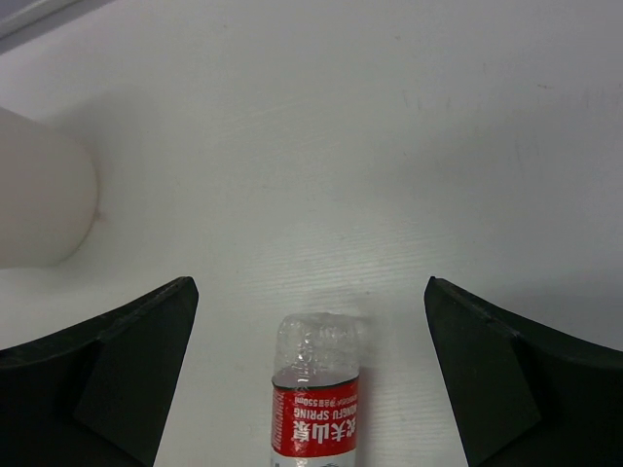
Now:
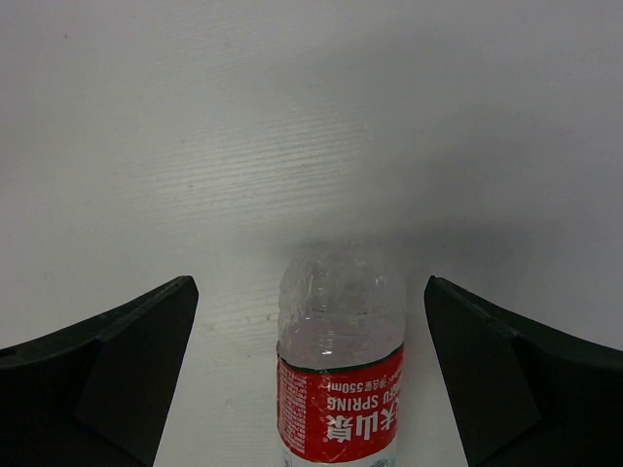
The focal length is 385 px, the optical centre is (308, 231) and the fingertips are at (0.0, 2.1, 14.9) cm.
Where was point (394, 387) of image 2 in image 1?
[344, 411]
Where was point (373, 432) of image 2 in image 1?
[325, 439]
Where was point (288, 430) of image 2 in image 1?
[273, 434]
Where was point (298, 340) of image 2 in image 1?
[284, 368]
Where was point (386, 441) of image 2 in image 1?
[338, 450]
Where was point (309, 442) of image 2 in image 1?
[283, 441]
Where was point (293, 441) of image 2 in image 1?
[275, 441]
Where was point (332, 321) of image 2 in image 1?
[306, 357]
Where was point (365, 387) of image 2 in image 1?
[319, 403]
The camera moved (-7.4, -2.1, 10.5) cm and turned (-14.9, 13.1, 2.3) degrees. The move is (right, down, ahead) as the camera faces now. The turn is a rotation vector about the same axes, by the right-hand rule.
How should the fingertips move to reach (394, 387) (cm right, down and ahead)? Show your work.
Same point in image 1: (344, 411)
Lens distortion: small
Without the rotation = (344, 411) rotated by (14.9, -13.1, -2.3) degrees = (260, 300)
Disparity in x = 260 - 394 = -134 px
Pixels from centre = 260 - 308 = -48 px
Depth = (focal length × move right - pixels from centre × move ahead) / disparity = (385 × (-7.4) - (-48) × 10.5) / (-134) = (-2849 - (-504)) / (-134) = -2345 / (-134) = 17.5 cm
Right of the camera = (x - centre x) × depth / focal length = (394 - 308) × 17.5 / 385 = 3.9 cm
Down from the camera = (y - centre y) × depth / focal length = (387 - 231) × 17.5 / 385 = 7.1 cm
From the fingertips = (right, down, depth) - fingertips = (3.9, 7.1, 17.5) - (0.0, 2.1, 14.9) = (3.9, 5.0, 2.6) cm
Would the fingertips close on that exact spot? no
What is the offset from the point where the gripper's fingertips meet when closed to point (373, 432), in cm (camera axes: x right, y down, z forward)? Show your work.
Same point in image 1: (325, 439)
Lens distortion: small
Without the rotation = (325, 439) rotated by (14.9, -13.1, -2.3) degrees = (244, 326)
Disparity in x = 244 - 373 = -129 px
Pixels from centre = 244 - 308 = -64 px
Depth = (focal length × move right - pixels from centre × move ahead) / disparity = (385 × (-7.4) - (-64) × 10.5) / (-129) = (-2849 - (-672)) / (-129) = -2177 / (-129) = 16.9 cm
Right of the camera = (x - centre x) × depth / focal length = (373 - 308) × 16.9 / 385 = 2.9 cm
Down from the camera = (y - centre y) × depth / focal length = (432 - 231) × 16.9 / 385 = 8.8 cm
From the fingertips = (right, down, depth) - fingertips = (2.9, 8.8, 16.9) - (0.0, 2.1, 14.9) = (2.9, 6.7, 2.0) cm
Would the fingertips close on that exact spot? no
